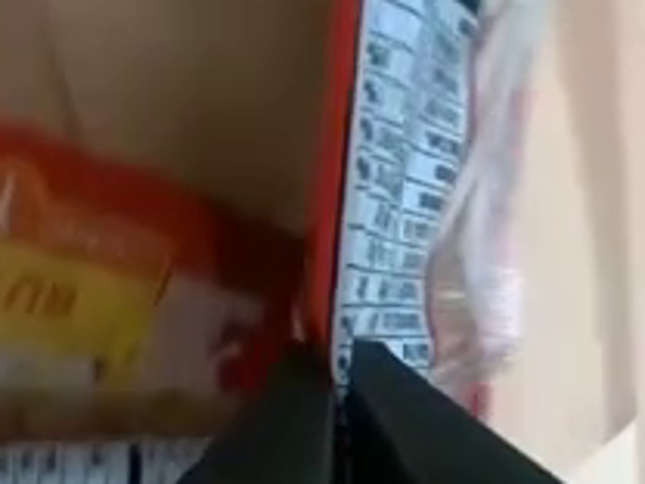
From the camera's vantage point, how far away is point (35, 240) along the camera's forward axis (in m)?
0.145

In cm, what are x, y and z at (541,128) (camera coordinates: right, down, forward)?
(5.0, -2.6, 23.6)

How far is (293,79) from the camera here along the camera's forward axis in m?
0.182

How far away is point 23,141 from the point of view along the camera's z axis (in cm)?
14.2

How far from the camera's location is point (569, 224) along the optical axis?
25.2cm

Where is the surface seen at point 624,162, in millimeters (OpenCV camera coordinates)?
(77, -21, 263)

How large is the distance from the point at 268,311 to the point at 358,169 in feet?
0.261

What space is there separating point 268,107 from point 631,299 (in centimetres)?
14.2

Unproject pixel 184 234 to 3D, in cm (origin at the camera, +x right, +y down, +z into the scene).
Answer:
(-2.3, -0.1, 16.5)

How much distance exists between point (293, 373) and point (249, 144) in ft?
0.286

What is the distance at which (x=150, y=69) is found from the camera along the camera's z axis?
161mm

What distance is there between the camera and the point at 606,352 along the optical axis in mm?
277

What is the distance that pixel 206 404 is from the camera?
0.172 meters

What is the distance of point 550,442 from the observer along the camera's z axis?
10.58 inches

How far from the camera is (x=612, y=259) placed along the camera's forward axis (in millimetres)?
269
